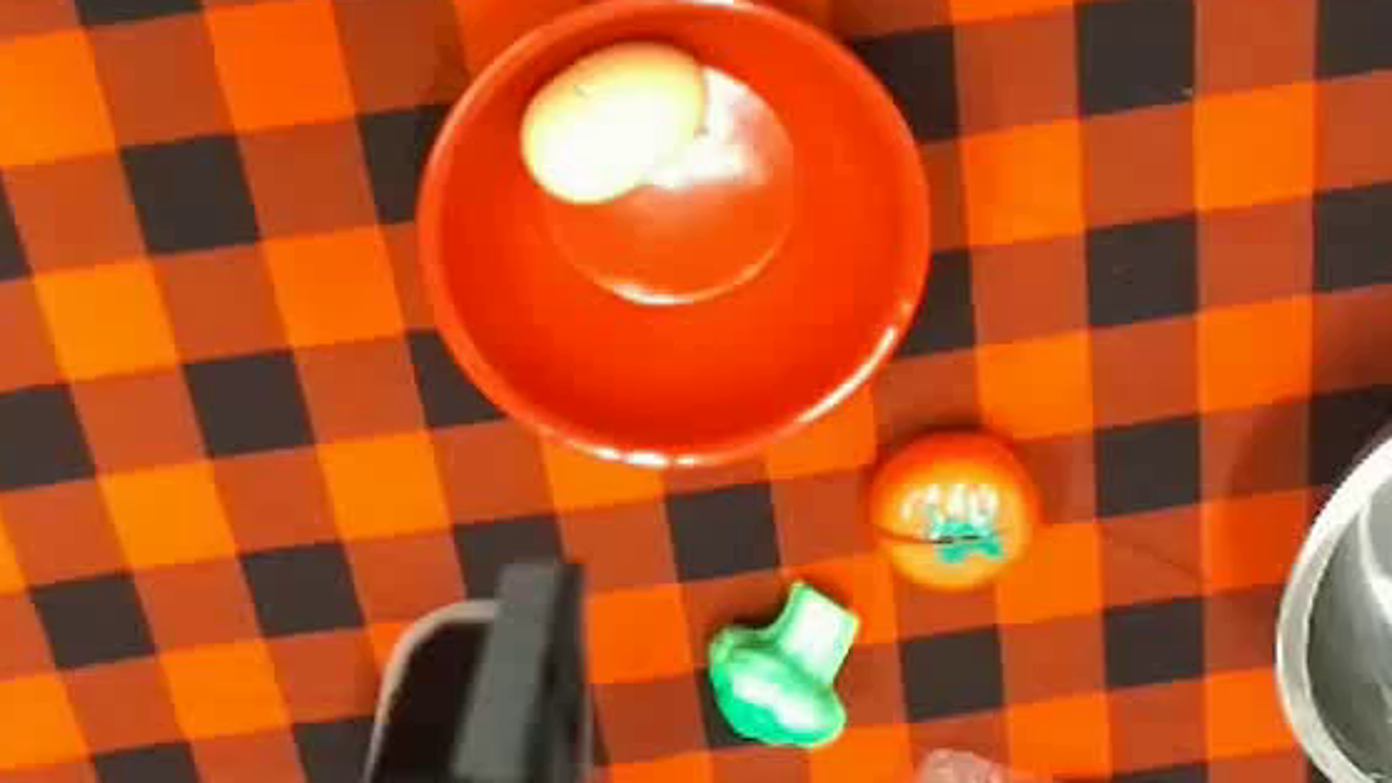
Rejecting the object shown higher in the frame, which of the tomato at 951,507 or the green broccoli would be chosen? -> The green broccoli
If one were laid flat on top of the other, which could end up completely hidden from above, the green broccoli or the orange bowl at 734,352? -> The green broccoli
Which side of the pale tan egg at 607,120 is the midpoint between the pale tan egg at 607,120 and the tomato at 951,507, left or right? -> Right
